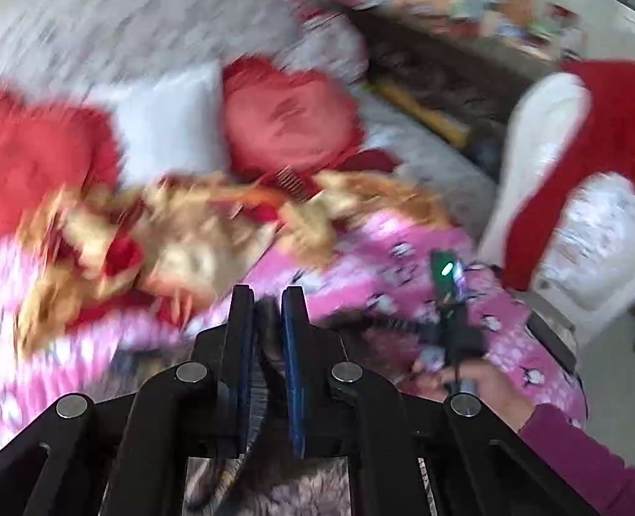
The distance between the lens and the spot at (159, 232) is 21.6 inches.
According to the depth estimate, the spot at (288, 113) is 37.6 inches from the camera.
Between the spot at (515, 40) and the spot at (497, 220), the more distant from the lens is the spot at (515, 40).
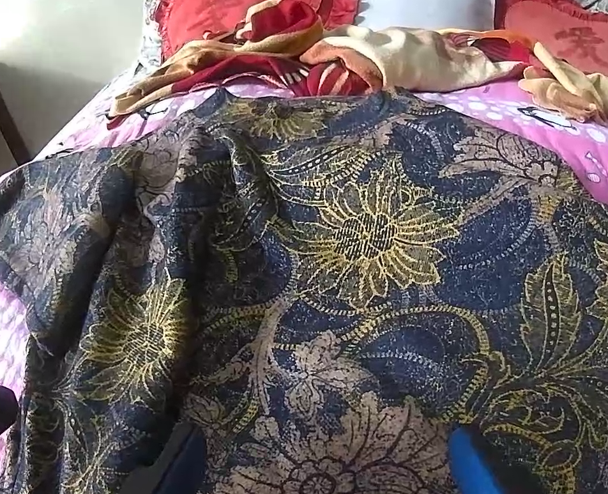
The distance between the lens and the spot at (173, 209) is 9.4 inches.
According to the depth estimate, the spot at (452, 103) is 12.8 inches from the camera.
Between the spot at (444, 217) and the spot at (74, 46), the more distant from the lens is the spot at (74, 46).
